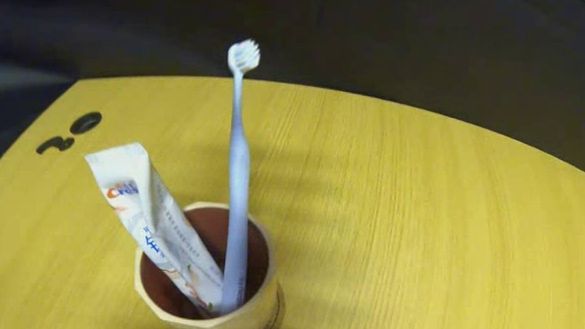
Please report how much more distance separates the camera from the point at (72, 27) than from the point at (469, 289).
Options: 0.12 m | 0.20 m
0.12 m
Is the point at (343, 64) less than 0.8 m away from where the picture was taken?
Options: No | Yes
Yes
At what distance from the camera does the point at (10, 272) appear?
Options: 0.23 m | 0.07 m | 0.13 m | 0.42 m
0.23 m
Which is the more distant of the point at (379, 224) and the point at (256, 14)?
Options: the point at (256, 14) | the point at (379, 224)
the point at (256, 14)
